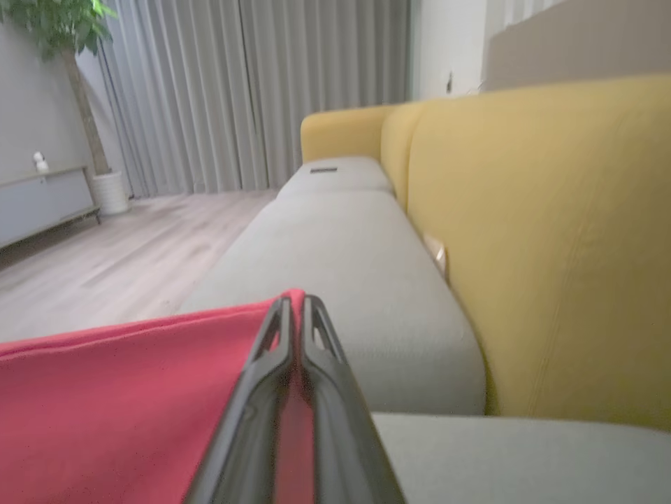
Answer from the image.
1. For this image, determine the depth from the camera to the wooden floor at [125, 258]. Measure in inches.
The camera is 76.1 inches from the wooden floor at [125, 258].
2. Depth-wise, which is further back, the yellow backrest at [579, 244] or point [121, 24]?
Looks like point [121, 24].
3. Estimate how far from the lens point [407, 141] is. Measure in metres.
It's roughly 1.484 metres from the lens.
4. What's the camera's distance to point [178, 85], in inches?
Roughly 133.5 inches from the viewpoint.
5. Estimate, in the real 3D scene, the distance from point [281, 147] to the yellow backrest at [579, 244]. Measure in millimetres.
They're about 3472 millimetres apart.
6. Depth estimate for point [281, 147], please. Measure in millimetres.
Depth: 3601 millimetres.
